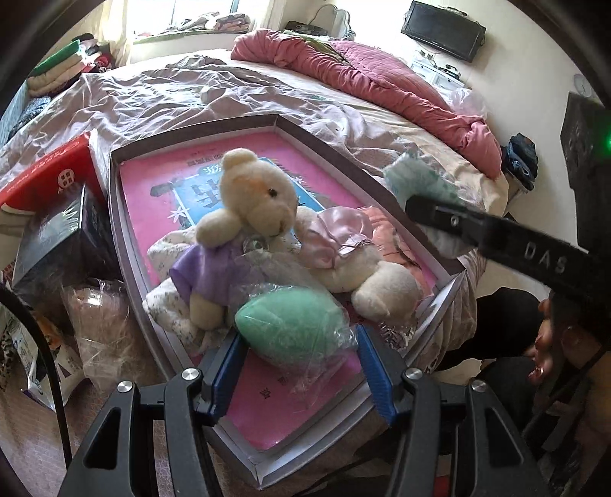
1. How far from the camera would you say pixel (475, 187) is? In metres, please. Just the number.
0.402
2. How far from the camera would you say pixel (482, 207) is? In metres, please. Just the number.
0.311
3. How far from the camera would you say pixel (284, 243) is? In metres, please. Just the number.
0.131
4. How far from the camera would you say pixel (436, 256) is? In metres, please. Just the number.
0.196
